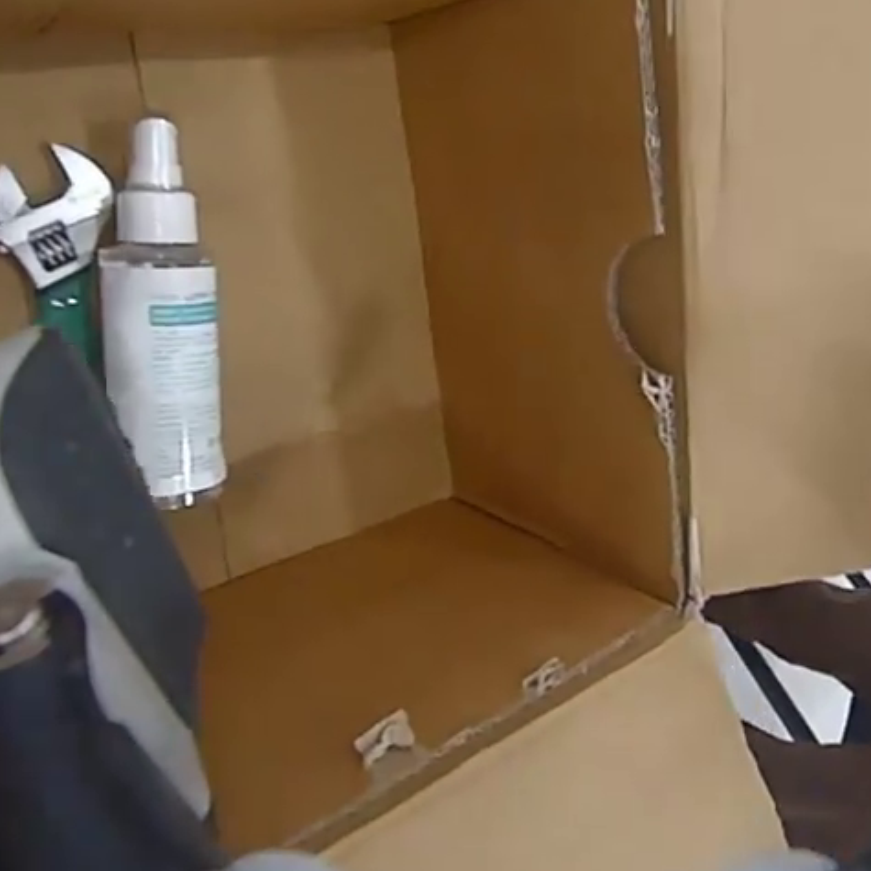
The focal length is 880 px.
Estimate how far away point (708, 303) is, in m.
0.307
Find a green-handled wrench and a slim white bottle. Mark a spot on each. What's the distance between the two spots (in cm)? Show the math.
Green-handled wrench: at (50, 237), depth ≈ 30.7 cm
Slim white bottle: at (156, 270), depth ≈ 30.6 cm
Gap across the image ≈ 4.1 cm
Depth gap = 30.7 − 30.6 = 0.1 cm
Straight-line distance = √(gap across the image² + depth gap²) = √(4.1² + 0.1²) = 4.1 cm
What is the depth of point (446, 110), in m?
0.367
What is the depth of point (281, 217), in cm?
36.5
